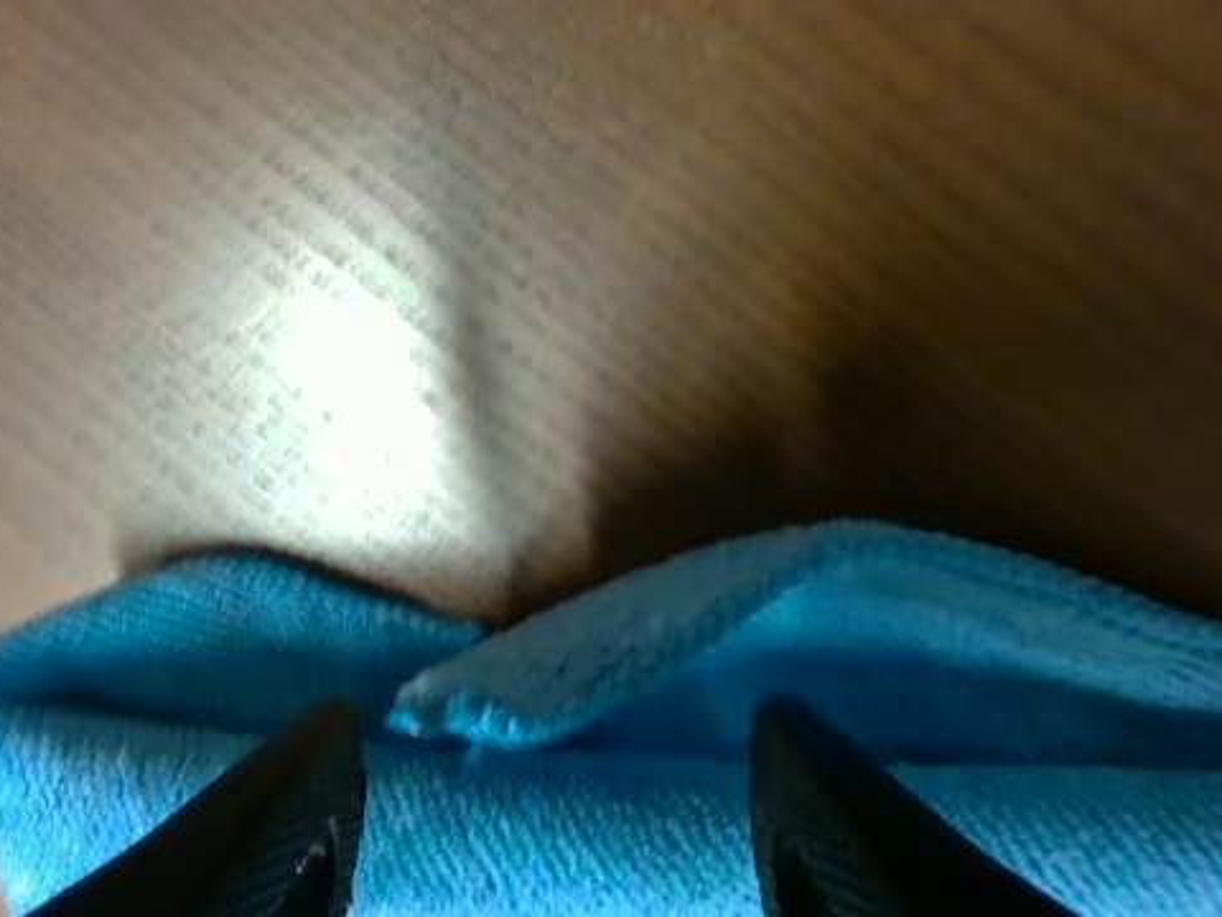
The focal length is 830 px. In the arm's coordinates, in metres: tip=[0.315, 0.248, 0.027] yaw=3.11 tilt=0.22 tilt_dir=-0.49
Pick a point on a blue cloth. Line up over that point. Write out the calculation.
Blue cloth: pixel (1126, 739)
Spot straight below the gripper: (543, 758)
Offset right in the picture ~ 0.074 m
Offset up in the picture ~ -0.009 m (measured parallel to the ground, though from here the point appears above the landing spot)
Picture right, in the arm's axes = (cos(yaw), sin(yaw)) = (cos(3.11), sin(3.11)) = (-1.000, 0.032)
Picture up, in the arm's axes = (-sin(yaw), cos(yaw)) = (-0.032, -1.000)
Move = offset right * picture right + offset up * picture up = 0.074 * (-1.000, 0.032) + (-0.009) * (-0.032, -1.000) = (-0.074, 0.011) m
Goal = tip + move = (0.315, 0.248) + (-0.074, 0.011) = (0.241, 0.259) m
Distance to move = sqrt((-0.074)**2 + 0.011**2) = 0.075 m
Already lined up (within 0.02 m)? 0.075 >= 0.02, so no
